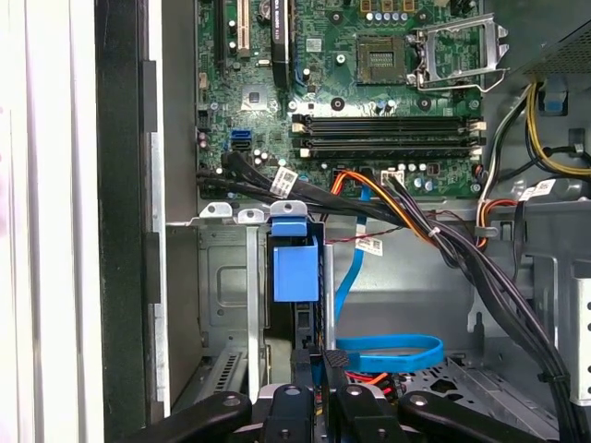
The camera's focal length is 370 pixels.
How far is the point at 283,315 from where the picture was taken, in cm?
18.0
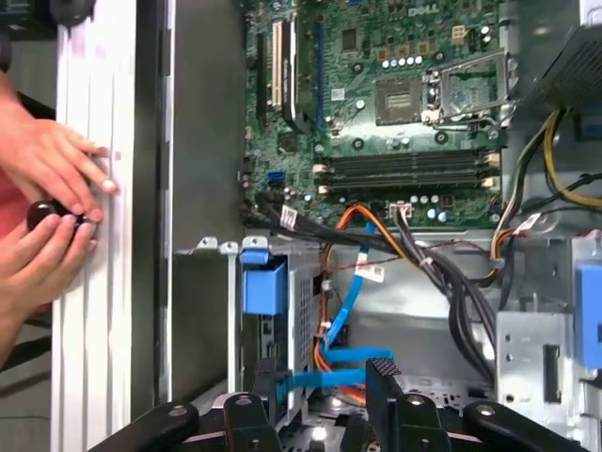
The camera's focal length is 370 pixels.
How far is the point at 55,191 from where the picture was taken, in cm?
44.6
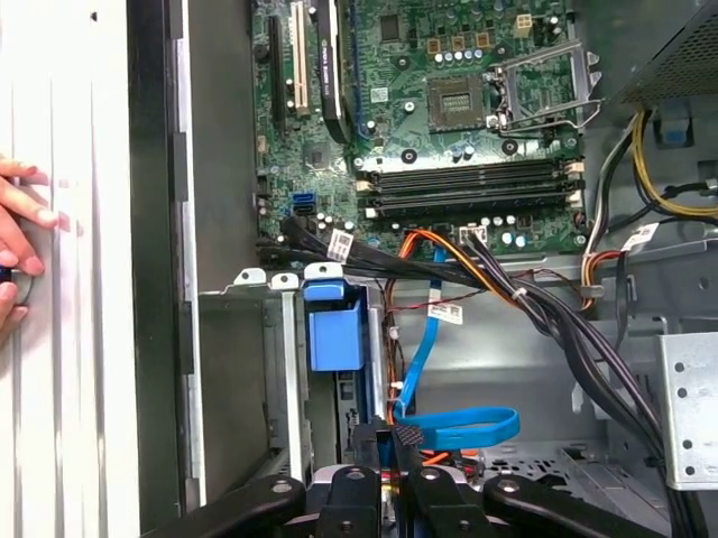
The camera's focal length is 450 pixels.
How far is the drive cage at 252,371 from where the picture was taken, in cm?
32.6
